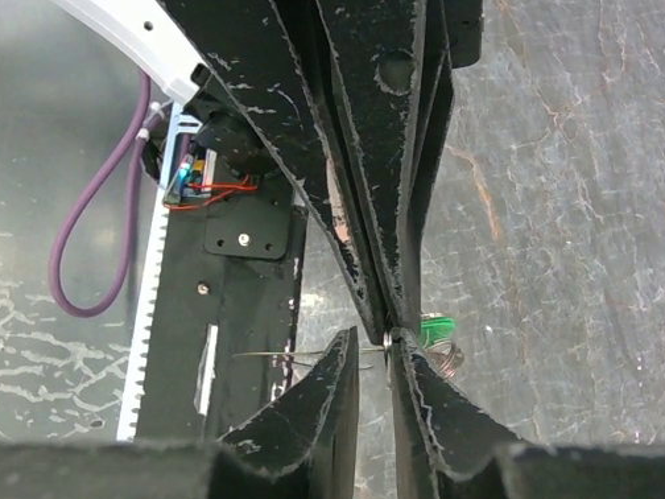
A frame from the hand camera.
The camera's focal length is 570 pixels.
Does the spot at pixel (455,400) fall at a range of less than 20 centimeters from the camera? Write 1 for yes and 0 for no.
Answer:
1
